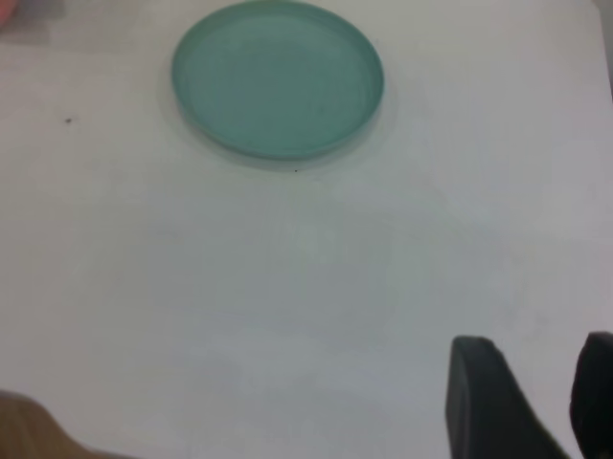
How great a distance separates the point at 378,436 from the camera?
415mm

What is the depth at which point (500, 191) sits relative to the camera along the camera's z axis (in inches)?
21.02

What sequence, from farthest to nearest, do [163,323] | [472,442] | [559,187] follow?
[559,187]
[163,323]
[472,442]

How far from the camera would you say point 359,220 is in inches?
19.96

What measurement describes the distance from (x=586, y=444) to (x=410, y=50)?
0.555 m

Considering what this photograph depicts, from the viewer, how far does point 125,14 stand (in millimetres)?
616

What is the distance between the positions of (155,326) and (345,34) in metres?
0.359

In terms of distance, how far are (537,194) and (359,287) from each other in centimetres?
19.6

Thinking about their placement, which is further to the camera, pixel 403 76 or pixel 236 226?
pixel 403 76

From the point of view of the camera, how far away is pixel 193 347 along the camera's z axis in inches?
17.26

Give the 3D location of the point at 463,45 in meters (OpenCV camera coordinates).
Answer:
(0.174, -0.204, 0.630)

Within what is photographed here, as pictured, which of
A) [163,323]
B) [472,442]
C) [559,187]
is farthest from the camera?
[559,187]

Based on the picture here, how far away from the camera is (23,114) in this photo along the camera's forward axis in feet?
1.769

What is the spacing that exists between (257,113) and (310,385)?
26.2 centimetres

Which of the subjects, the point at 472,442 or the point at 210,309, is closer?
the point at 472,442

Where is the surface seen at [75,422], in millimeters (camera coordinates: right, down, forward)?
(-156, 130, 406)

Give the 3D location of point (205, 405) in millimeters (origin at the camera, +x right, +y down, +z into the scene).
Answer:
(-68, 123, 417)

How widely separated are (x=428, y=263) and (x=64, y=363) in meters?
0.294

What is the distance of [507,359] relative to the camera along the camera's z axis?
1.483 ft

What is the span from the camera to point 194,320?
44.9 cm

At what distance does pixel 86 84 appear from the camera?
0.563m

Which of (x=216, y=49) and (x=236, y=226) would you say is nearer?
(x=236, y=226)

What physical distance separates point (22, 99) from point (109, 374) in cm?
28.5
